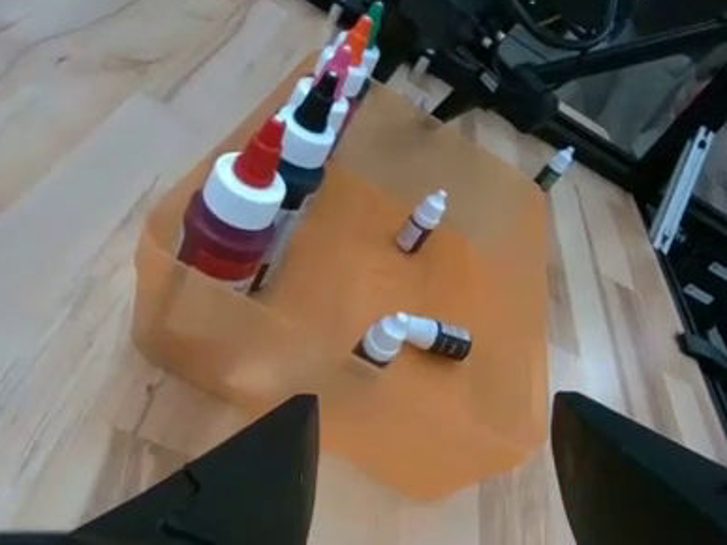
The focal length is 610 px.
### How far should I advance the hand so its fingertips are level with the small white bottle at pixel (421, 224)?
30.6 centimeters

